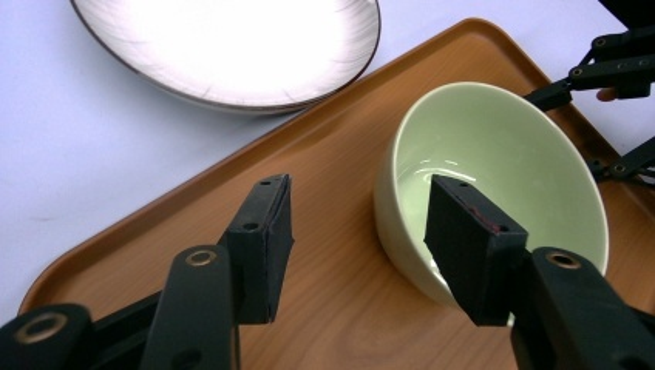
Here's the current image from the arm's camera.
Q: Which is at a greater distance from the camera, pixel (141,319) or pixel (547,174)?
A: Pixel (547,174) sits farther back.
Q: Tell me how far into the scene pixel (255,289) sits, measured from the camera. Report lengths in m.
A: Roughly 0.077 m.
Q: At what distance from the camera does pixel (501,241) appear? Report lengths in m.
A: Depth: 0.074 m.
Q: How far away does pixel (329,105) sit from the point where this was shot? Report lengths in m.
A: The depth is 0.285 m.
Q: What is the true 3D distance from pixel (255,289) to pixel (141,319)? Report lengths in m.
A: Close to 0.024 m.
